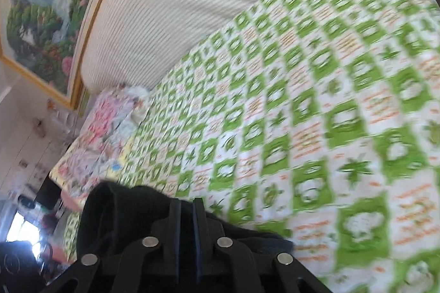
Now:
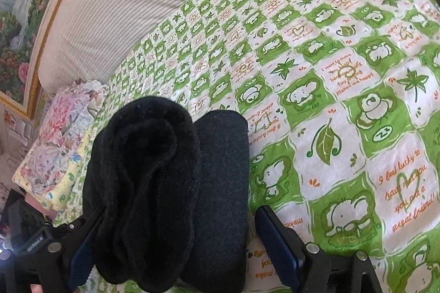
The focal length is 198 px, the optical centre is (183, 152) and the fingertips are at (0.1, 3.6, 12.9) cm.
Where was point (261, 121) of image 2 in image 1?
[310, 239]
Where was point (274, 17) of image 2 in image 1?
[349, 67]
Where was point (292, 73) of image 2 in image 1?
[362, 185]
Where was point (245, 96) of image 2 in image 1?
[302, 189]
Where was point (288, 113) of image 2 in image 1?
[340, 246]
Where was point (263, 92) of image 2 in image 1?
[324, 197]
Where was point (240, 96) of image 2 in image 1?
[296, 185]
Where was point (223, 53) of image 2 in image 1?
[284, 98]
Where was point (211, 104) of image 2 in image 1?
[263, 174]
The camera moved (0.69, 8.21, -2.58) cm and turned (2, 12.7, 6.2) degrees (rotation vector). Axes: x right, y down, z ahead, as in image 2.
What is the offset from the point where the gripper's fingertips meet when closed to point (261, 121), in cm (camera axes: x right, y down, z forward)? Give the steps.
Match in image 1: (310, 239)
Lens distortion: too large to triangulate
Estimated depth ≈ 15.0 cm
Right of the camera ≈ 6.3 cm
Down from the camera ≈ -2.5 cm
Offset = (right, down, depth) - fingertips = (6.3, -2.5, 15.0) - (0.1, 3.6, 12.9) = (6.2, -6.1, 2.1) cm
Between the fingers? no
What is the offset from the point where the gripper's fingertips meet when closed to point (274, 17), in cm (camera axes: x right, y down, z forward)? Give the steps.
Match in image 1: (349, 67)
Lens distortion: too large to triangulate
Estimated depth ≈ 19.9 cm
Right of the camera ≈ 12.2 cm
Down from the camera ≈ -18.3 cm
Offset = (right, down, depth) - fingertips = (12.2, -18.3, 19.9) - (0.1, 3.6, 12.9) = (12.1, -21.9, 7.0) cm
Between the fingers? no
